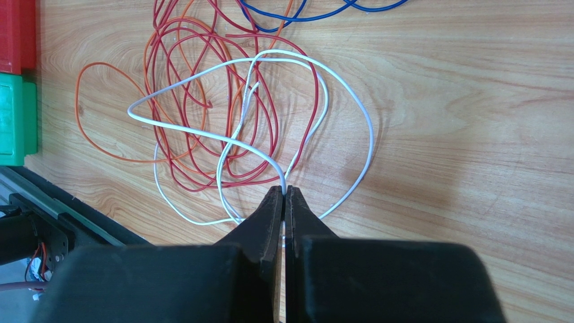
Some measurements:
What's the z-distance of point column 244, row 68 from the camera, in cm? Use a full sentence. Point column 244, row 68 sits 21.7 centimeters from the camera.
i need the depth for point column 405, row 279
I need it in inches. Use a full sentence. Point column 405, row 279 sits 1.2 inches from the camera.
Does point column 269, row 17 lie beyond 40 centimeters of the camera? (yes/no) No
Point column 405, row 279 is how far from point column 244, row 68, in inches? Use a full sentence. The vector from point column 244, row 68 to point column 405, row 279 has a length of 8.2 inches.
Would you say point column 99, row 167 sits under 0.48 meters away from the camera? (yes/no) Yes
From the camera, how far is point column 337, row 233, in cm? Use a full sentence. Along the camera's viewing axis, point column 337, row 233 is 19.0 centimeters out.
